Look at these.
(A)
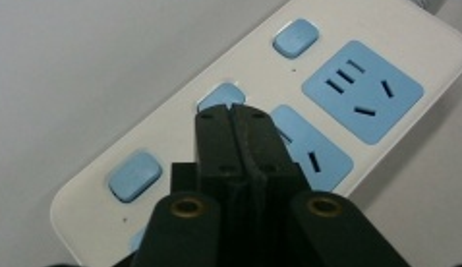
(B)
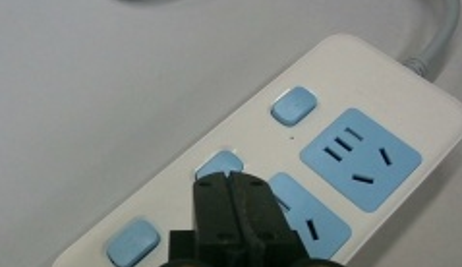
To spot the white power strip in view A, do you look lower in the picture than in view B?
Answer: no
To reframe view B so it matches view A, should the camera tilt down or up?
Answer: down
